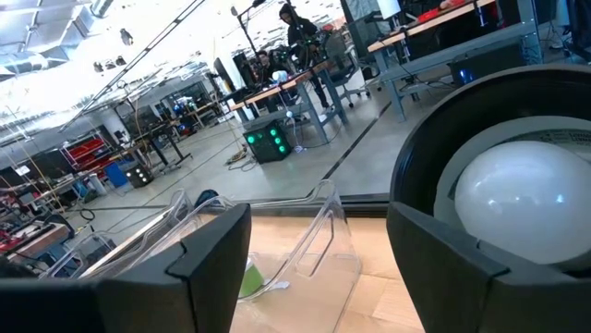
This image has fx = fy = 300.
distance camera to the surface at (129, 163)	5.34 m
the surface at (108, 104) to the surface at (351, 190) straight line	4.73 m
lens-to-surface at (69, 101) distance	4.86 m
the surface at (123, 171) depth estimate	5.31 m
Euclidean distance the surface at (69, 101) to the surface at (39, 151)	0.91 m
